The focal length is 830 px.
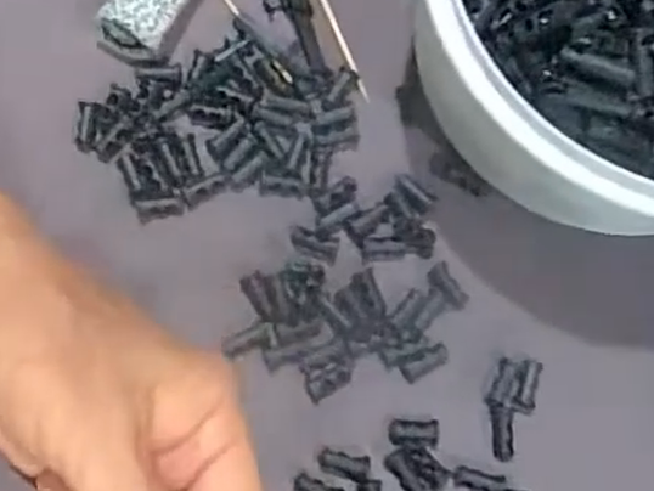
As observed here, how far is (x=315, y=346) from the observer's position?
0.289 m

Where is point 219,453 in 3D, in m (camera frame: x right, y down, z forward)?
(-0.030, 0.058, 0.231)

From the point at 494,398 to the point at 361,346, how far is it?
0.159ft

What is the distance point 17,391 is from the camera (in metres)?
0.207

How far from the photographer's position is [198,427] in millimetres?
230

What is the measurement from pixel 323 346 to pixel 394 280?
0.035 meters

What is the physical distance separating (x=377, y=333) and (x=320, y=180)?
0.192ft

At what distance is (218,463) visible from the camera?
231 millimetres

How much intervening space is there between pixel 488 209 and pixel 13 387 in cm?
17.7

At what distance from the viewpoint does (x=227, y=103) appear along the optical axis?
0.999 feet

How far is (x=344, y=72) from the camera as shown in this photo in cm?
31.1

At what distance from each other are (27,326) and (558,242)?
191 mm

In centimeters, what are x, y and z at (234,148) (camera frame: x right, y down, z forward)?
(-3.4, -3.5, 30.1)

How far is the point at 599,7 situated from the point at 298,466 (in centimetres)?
19.0

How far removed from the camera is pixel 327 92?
30.9 centimetres

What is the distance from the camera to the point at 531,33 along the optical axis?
28.2cm

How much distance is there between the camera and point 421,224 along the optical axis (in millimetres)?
303

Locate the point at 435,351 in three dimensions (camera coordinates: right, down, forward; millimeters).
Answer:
(37, 36, 289)
